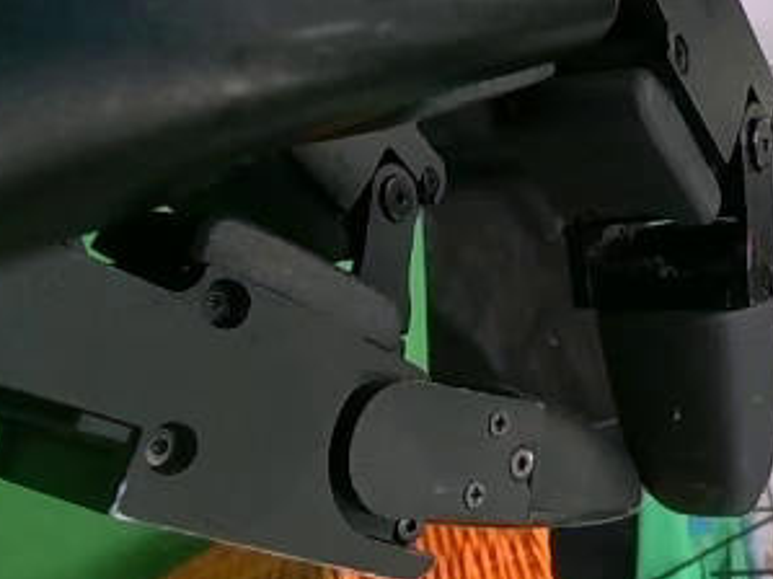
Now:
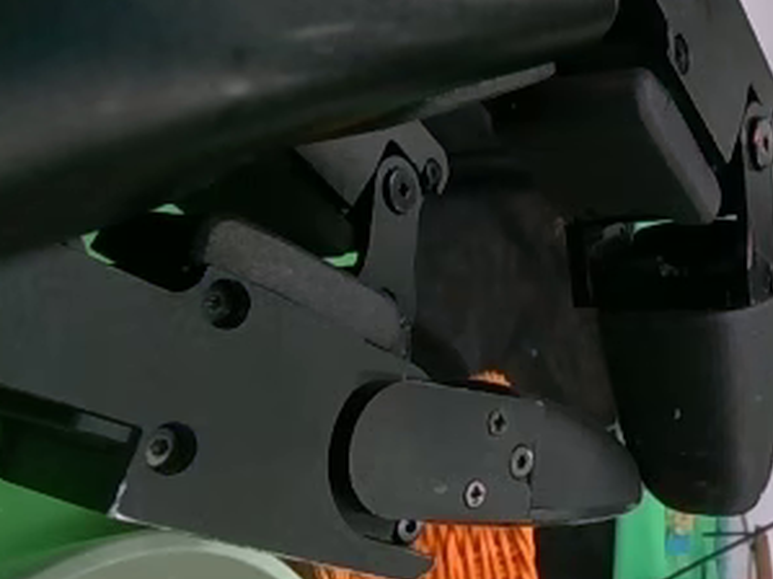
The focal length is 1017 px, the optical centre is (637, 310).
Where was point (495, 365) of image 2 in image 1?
[514, 356]
